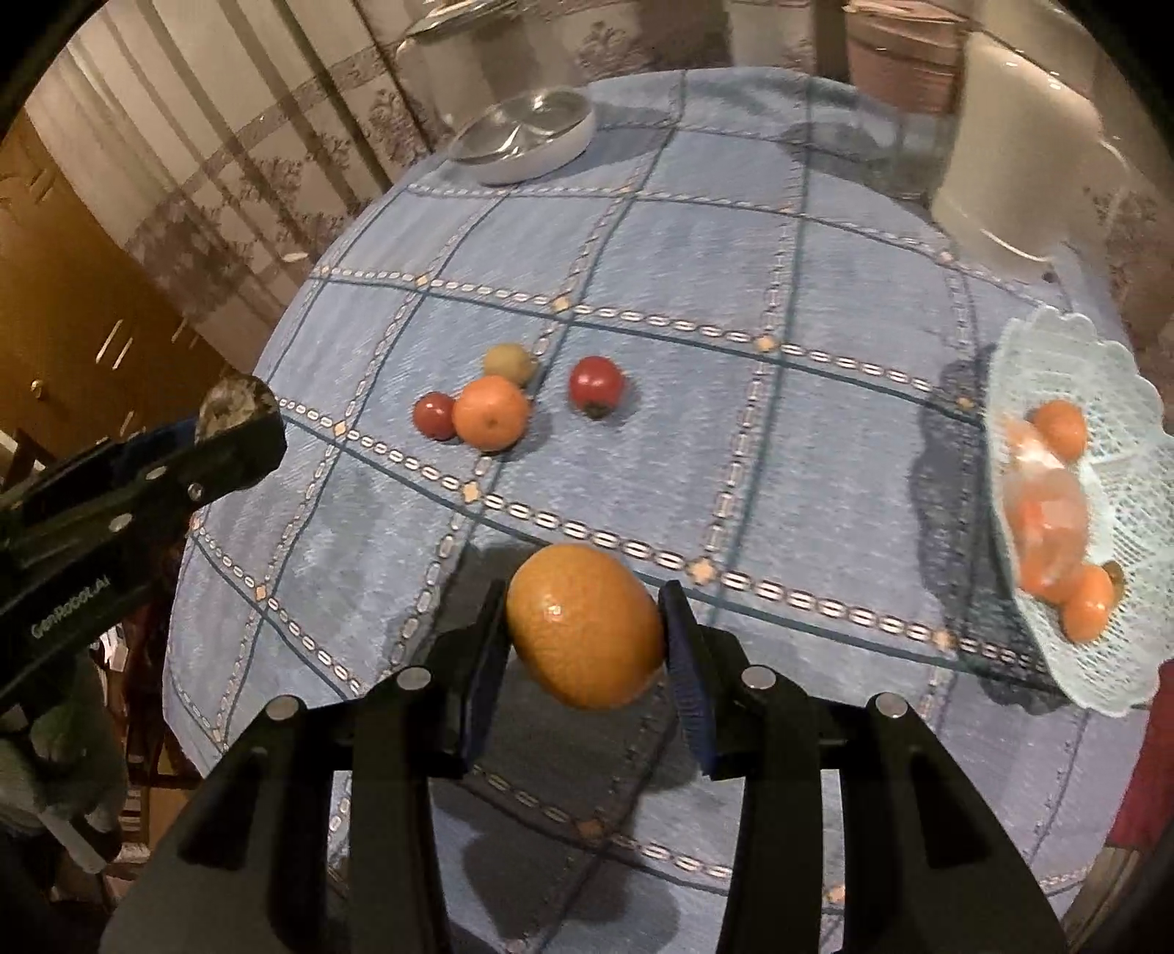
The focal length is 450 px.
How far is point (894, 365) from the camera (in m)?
0.202
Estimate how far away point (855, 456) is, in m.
0.194
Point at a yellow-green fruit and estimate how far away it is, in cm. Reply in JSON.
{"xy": [511, 362], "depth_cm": 24.3}
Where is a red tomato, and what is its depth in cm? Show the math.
Location: (596, 382)
Opposite edges: (573, 368), (619, 403)
Size in the image = √((619 - 573)² + (403 - 368)²) = 58 px
True size ≈ 3.0 cm
Depth = focal length · true size / size in the image = 450 · 3.0 / 58 = 23.3 cm
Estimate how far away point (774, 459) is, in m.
0.205
